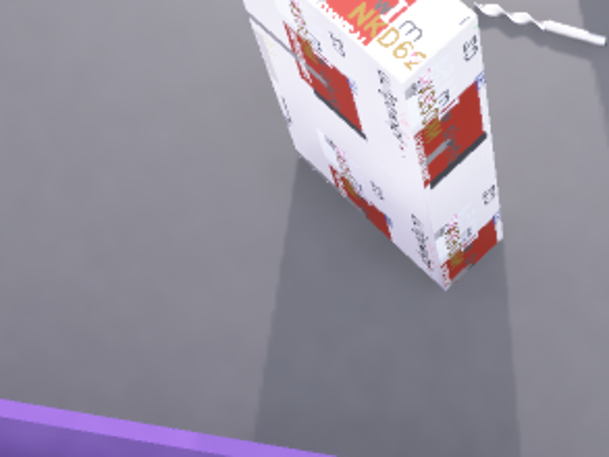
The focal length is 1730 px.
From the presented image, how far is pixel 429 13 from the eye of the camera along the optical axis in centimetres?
55.6

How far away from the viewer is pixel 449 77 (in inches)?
22.49

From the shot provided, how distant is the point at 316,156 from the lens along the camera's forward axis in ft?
2.362

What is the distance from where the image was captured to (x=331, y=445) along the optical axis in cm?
69.2
